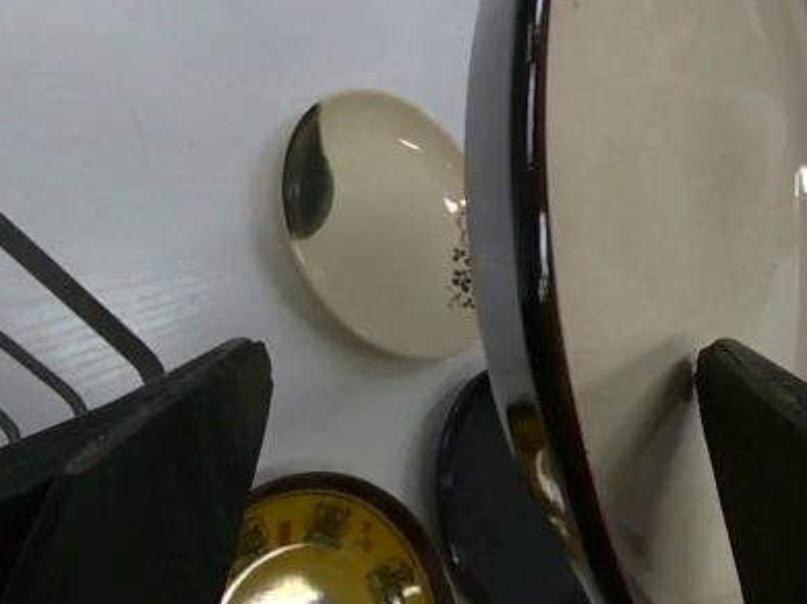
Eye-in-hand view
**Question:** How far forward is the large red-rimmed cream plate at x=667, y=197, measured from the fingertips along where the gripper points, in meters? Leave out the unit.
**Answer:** 0.029

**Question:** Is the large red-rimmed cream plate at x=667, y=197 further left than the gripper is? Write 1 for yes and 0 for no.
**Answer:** 0

